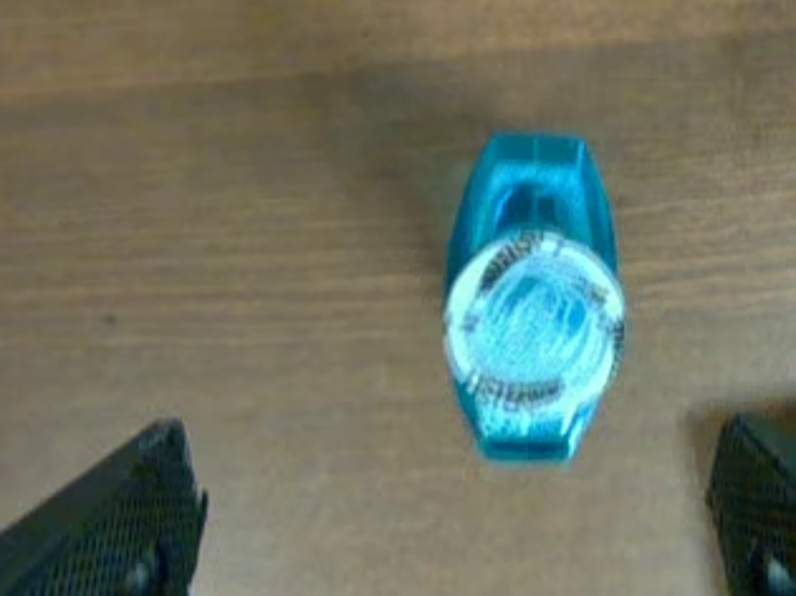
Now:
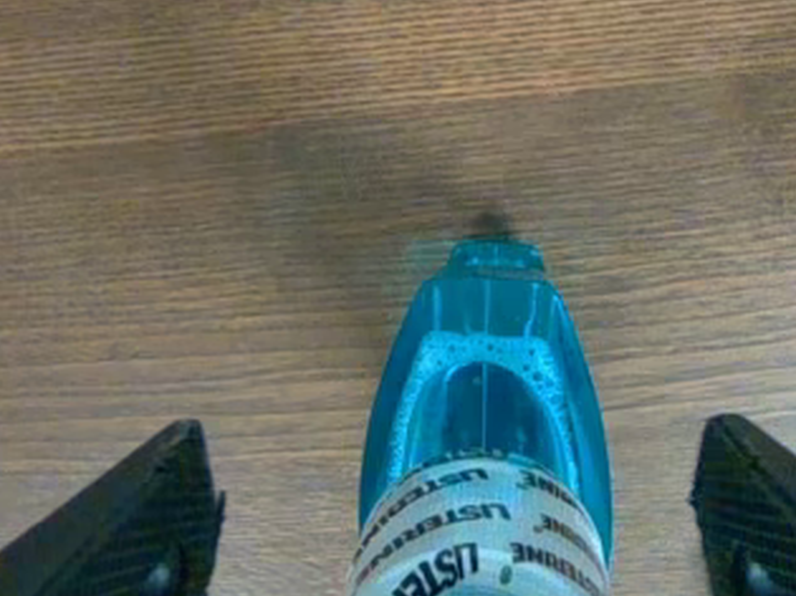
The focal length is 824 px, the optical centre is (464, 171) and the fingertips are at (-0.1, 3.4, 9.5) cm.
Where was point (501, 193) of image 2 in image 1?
[532, 124]
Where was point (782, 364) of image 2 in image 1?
[755, 270]
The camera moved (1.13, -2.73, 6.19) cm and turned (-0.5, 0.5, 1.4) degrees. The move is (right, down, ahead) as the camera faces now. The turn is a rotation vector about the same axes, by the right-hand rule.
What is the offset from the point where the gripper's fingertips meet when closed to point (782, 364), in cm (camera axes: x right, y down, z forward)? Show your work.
In image 1: (755, 270)
Lens distortion: small
Corrected for the turn = (755, 270) rotated by (0.5, -0.5, -1.4) degrees = (749, 255)
Disparity in y = 255 - 364 = -109 px
Pixels from centre = 255 - 171 = 84 px
Depth = (focal length × move down - pixels from centre × move ahead) / disparity = (824 × (-2.73) - 84 × 6.19) / (-109) = (-2249.52 - 519.96) / (-109) = -2769.48 / (-109) = 25.4 cm
Right of the camera = (x - centre x) × depth / focal length = (782 - 464) × 25.4 / 824 = 9.8 cm
Down from the camera = (y - centre y) × depth / focal length = (364 - 171) × 25.4 / 824 = 5.9 cm
From the fingertips = (right, down, depth) - fingertips = (9.8, 5.9, 25.4) - (-0.1, 3.4, 9.5) = (9.9, 2.5, 15.9) cm
Between the fingers? no
